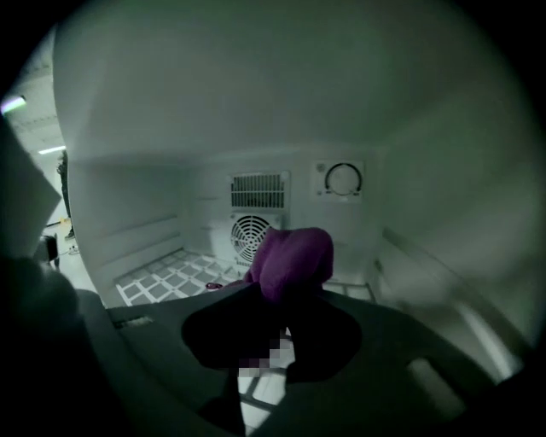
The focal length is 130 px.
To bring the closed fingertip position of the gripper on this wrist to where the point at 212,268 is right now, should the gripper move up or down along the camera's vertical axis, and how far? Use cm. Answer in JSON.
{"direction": "down", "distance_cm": 3.5}

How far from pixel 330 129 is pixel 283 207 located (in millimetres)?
105

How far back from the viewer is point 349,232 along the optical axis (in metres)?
0.142

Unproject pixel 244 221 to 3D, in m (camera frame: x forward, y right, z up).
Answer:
(0.186, -0.045, -0.002)

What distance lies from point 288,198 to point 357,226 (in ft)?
0.294

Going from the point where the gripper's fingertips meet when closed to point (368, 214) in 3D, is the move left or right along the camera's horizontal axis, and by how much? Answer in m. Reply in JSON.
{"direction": "right", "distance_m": 0.113}

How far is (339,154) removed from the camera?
0.420 ft

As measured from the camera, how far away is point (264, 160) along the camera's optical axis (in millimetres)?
160

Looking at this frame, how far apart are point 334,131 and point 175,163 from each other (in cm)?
26.2

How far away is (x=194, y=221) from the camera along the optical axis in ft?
0.757

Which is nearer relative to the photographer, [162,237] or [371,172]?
[371,172]

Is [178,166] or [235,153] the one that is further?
[178,166]

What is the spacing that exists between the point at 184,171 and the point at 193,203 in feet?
0.224

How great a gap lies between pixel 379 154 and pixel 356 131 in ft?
0.122

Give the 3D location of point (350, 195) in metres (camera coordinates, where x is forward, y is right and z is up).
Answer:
(0.134, 0.086, 0.028)

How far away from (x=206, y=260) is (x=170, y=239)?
8.7 cm

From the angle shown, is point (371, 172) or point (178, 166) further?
point (178, 166)

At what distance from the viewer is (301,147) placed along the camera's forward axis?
0.461 ft

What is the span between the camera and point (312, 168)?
143 millimetres

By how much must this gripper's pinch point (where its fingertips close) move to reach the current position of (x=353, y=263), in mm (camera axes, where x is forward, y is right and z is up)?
(38, 106, -2)

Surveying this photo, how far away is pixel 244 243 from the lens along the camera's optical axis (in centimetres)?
19.0

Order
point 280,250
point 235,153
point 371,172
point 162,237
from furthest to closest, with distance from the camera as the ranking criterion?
point 162,237 > point 235,153 > point 371,172 > point 280,250

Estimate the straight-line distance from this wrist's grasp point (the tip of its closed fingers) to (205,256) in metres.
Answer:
0.183

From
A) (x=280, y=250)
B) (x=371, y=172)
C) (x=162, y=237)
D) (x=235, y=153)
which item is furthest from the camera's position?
(x=162, y=237)

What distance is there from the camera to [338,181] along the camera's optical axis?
136mm

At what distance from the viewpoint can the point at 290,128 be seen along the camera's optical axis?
119 mm

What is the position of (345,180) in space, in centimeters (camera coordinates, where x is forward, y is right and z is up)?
(13.3, 8.0, 4.5)
